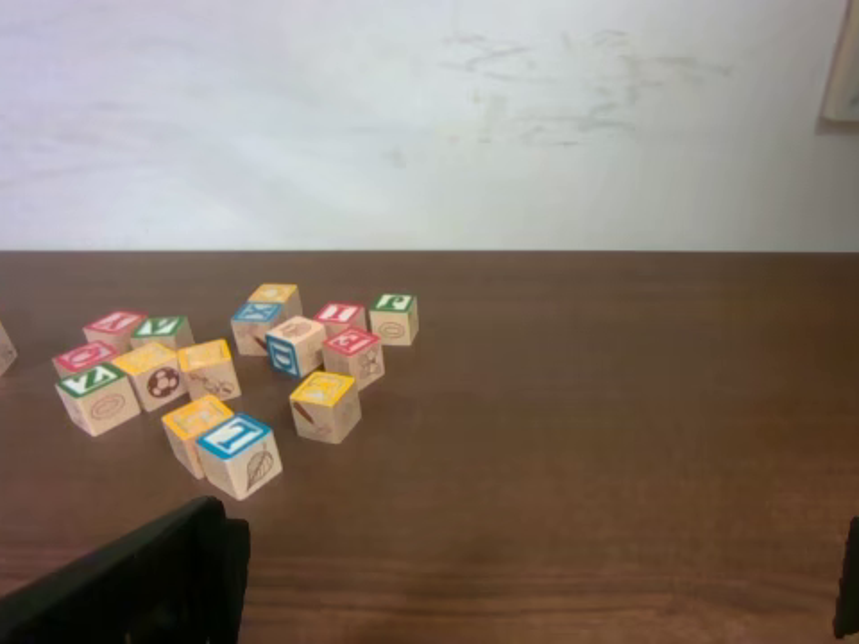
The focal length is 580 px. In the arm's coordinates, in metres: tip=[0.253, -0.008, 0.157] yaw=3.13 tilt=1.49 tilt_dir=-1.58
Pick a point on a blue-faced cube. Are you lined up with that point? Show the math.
Blue-faced cube: at (240, 458)
Spot straight below the gripper: below the image
Gap right in the image ≈ -0.148 m
Gap up in the image ≈ 0.165 m
Image right, in the arm's axes = (cos(yaw), sin(yaw)) = (cos(3.13), sin(3.13)) = (-1.000, 0.012)
Image up, in the arm's axes = (-sin(yaw), cos(yaw)) = (-0.012, -1.000)
Move = gap right × image right + gap up × image up = -0.148 × (-1.000, 0.012) + 0.165 × (-0.012, -1.000) = (0.146, -0.167) m
Target = tip + move = (0.253, -0.008) + (0.146, -0.167) = (0.399, -0.175) m
Distance to move = √(0.146² + (-0.167)²) = 0.222 m
Lined up (within 0.02 m)? 0.222 ≥ 0.02, so no
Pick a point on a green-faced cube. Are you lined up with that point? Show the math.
Green-faced cube: at (97, 394)
Spot straight below the gripper: below the image
Gap right in the image ≈ -0.260 m
Gap up in the image ≈ 0.220 m
Image right, in the arm's axes = (cos(yaw), sin(yaw)) = (cos(3.13), sin(3.13)) = (-1.000, 0.012)
Image up, in the arm's axes = (-sin(yaw), cos(yaw)) = (-0.012, -1.000)
Move = gap right × image right + gap up × image up = -0.260 × (-1.000, 0.012) + 0.220 × (-0.012, -1.000) = (0.257, -0.223) m
Target = tip + move = (0.253, -0.008) + (0.257, -0.223) = (0.510, -0.231) m
Distance to move = √(0.257² + (-0.223)²) = 0.340 m
Lined up (within 0.02 m)? 0.340 ≥ 0.02, so no
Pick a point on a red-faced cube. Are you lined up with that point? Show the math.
Red-faced cube: at (351, 349)
Spot straight below the gripper: below the image
Gap right in the image ≈ -0.114 m
Gap up in the image ≈ 0.269 m
Image right, in the arm's axes = (cos(yaw), sin(yaw)) = (cos(3.13), sin(3.13)) = (-1.000, 0.012)
Image up, in the arm's axes = (-sin(yaw), cos(yaw)) = (-0.012, -1.000)
Move = gap right × image right + gap up × image up = -0.114 × (-1.000, 0.012) + 0.269 × (-0.012, -1.000) = (0.111, -0.270) m
Target = tip + move = (0.253, -0.008) + (0.111, -0.270) = (0.364, -0.278) m
Distance to move = √(0.111² + (-0.270)²) = 0.292 m
Lined up (within 0.02 m)? 0.292 ≥ 0.02, so no
